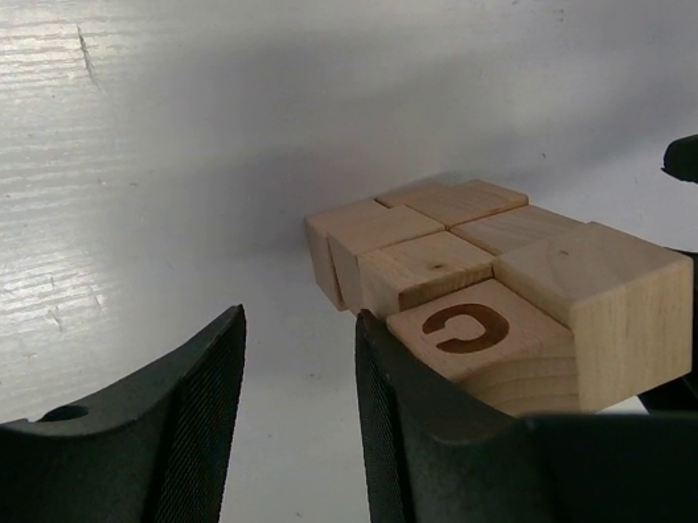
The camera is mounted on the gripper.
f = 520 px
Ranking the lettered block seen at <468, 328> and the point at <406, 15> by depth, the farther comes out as the point at <406, 15>.
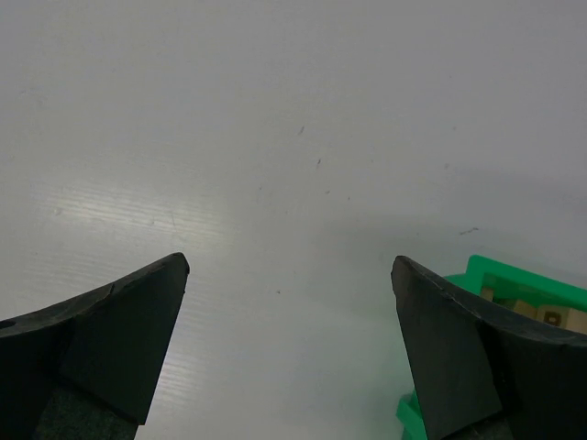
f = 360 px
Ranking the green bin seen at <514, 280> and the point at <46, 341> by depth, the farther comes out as the green bin seen at <514, 280>.
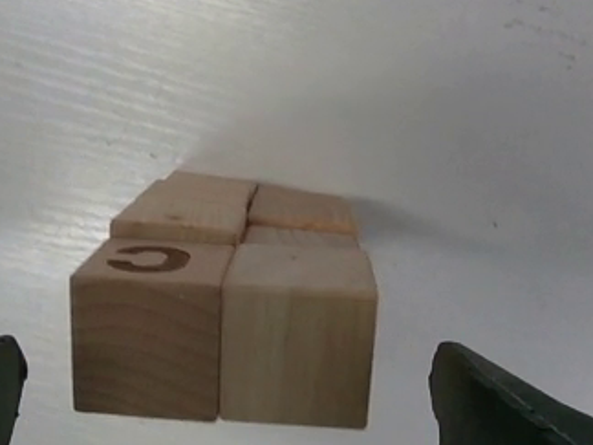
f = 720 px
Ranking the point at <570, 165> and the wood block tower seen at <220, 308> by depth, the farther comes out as the point at <570, 165>.
